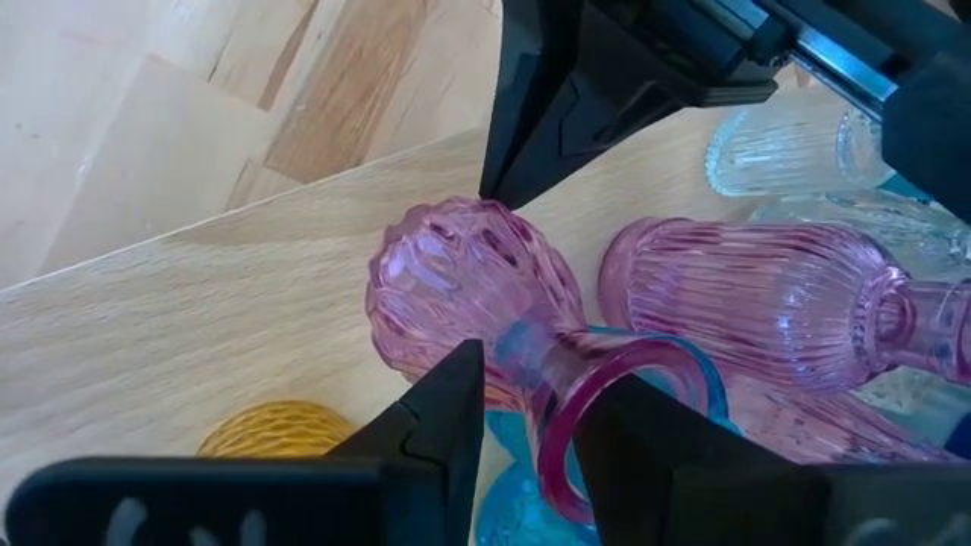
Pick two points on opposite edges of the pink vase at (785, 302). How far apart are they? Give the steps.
Actual span ≈ 5.8 cm
Opposite edges: (783, 388), (788, 225)
Span in the image = √((788 - 783)² + (388 - 225)²) = 163 px
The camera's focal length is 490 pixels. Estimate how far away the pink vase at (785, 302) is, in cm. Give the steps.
Distance = focal length × actual span / span in the image = 490 × 5.8 / 163 = 17.4 cm
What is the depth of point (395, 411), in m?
0.071
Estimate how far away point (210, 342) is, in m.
0.166
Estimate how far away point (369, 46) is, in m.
0.223
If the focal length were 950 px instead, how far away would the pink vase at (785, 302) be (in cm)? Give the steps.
Distance = focal length × actual span / span in the image = 950 × 5.8 / 163 = 33.8 cm
